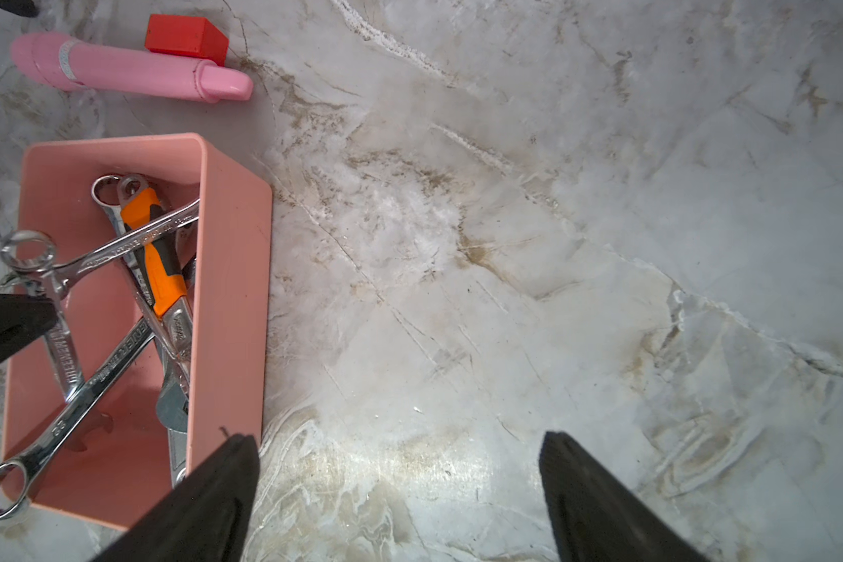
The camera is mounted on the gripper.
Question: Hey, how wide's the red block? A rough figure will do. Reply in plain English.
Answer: About 3 cm across.

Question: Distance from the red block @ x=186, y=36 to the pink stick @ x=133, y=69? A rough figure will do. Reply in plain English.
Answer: That's roughly 5 cm.

